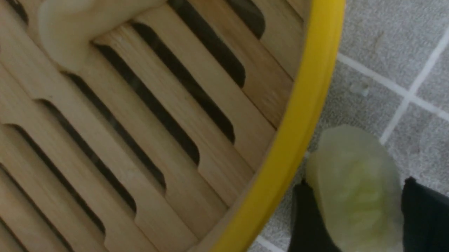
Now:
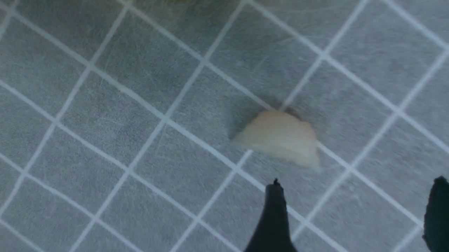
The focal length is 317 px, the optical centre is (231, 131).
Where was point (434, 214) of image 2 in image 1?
on the gripper
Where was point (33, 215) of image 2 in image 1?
out of view
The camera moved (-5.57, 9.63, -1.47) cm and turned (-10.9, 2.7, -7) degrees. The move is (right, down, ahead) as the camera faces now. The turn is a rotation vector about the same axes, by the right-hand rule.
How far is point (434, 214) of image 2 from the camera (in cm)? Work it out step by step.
Match in image 1: it moves with the camera, so can't triangulate
Depth ≈ 10.3 cm
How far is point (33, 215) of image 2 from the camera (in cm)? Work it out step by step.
Match in image 1: out of view, so can't triangulate
Depth ≈ 19.7 cm
